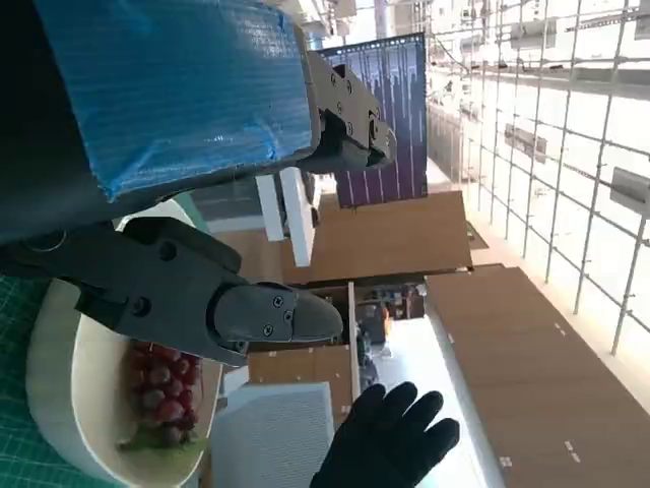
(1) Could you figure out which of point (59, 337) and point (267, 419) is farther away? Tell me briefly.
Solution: Between point (267, 419) and point (59, 337), the one that lies farther from the camera is point (267, 419).
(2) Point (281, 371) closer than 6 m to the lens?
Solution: Yes.
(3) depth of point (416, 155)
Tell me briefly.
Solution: The range from the camera to point (416, 155) is 1.47 m.
